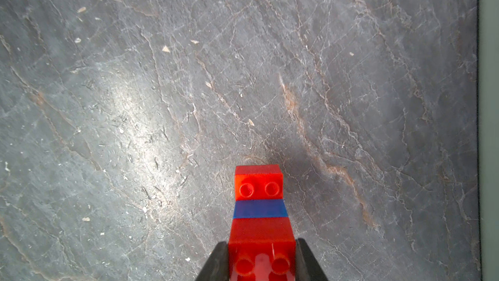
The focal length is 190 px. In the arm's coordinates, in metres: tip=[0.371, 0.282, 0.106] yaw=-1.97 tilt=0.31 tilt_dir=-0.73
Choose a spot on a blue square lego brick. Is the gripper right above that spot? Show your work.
Blue square lego brick: pixel (248, 209)
Spot straight below the gripper: (261, 258)
Gap right in the picture: about -0.005 m
Gap up in the picture: about 0.015 m
Picture right, in the arm's axes = (cos(yaw), sin(yaw)) = (cos(-1.97), sin(-1.97)) = (-0.389, -0.921)
Picture up, in the arm's axes = (-sin(yaw), cos(yaw)) = (0.921, -0.389)
Move = gap right * picture right + gap up * picture up = -0.005 * (-0.389, -0.921) + 0.015 * (0.921, -0.389) = (0.016, -0.001) m
New position = tip + move = (0.371, 0.282) + (0.016, -0.001) = (0.387, 0.281) m
Distance to move = sqrt(0.016^2 + (-0.001)^2) = 0.016 m
Lined up (within 0.02 m)? 0.016 < 0.02, so yes
